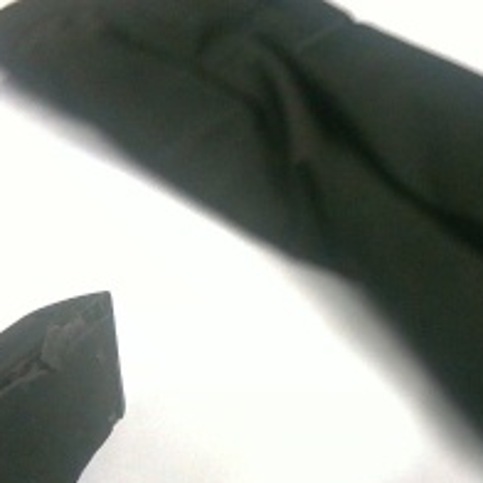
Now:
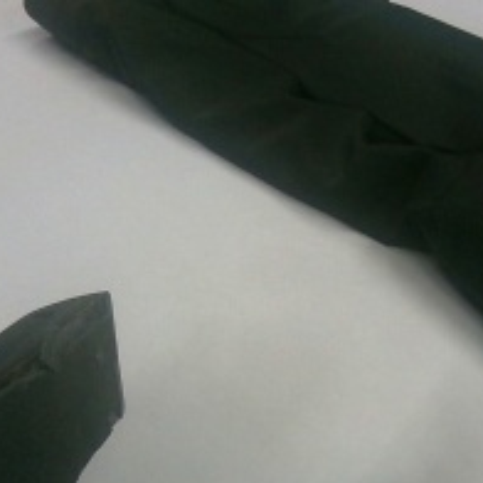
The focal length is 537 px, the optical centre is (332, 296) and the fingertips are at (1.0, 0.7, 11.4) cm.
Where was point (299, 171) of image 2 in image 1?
[263, 208]
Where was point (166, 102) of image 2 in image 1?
[130, 140]
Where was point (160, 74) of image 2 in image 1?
[122, 112]
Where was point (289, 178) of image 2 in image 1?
[254, 216]
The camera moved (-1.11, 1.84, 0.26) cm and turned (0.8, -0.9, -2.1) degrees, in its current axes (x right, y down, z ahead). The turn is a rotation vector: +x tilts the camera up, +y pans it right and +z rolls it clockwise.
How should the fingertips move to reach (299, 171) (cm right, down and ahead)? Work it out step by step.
Match in image 1: (263, 208)
Lens distortion: small
Without the rotation = (263, 208) rotated by (-0.8, 0.9, 2.1) degrees = (275, 214)
Parallax in y = 214 - 171 = 43 px
Pixels from centre = 214 - 296 = -82 px
Depth = (focal length * move down - pixels from centre * move ahead) / parallax = (537 * 1.84 - (-82) * 0.26) / 43 = (988.08 - (-21.32)) / 43 = 1009.4 / 43 = 23.5 cm
Right of the camera = (x - centre x) * depth / focal length = (299 - 332) * 23.5 / 537 = -1.4 cm
Down from the camera = (y - centre y) * depth / focal length = (171 - 296) * 23.5 / 537 = -5.5 cm
Offset = (right, down, depth) - fingertips = (-1.4, -5.5, 23.5) - (1.0, 0.7, 11.4) = (-2.4, -6.2, 12.1) cm
If I closed now, would that point be between the fingertips? no
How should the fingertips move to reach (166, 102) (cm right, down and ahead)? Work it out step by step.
Match in image 1: (130, 140)
Lens distortion: small
Without the rotation = (130, 140) rotated by (-0.8, 0.9, 2.1) degrees = (146, 142)
Parallax in y = 142 - 102 = 40 px
Pixels from centre = 142 - 296 = -154 px
Depth = (focal length * move down - pixels from centre * move ahead) / parallax = (537 * 1.84 - (-154) * 0.26) / 40 = (988.08 - (-40.04)) / 40 = 1028.12 / 40 = 25.7 cm
Right of the camera = (x - centre x) * depth / focal length = (166 - 332) * 25.7 / 537 = -7.9 cm
Down from the camera = (y - centre y) * depth / focal length = (102 - 296) * 25.7 / 537 = -9.3 cm
Offset = (right, down, depth) - fingertips = (-7.9, -9.3, 25.7) - (1.0, 0.7, 11.4) = (-8.9, -10.0, 14.3) cm
If I closed now, would that point be between the fingertips? no
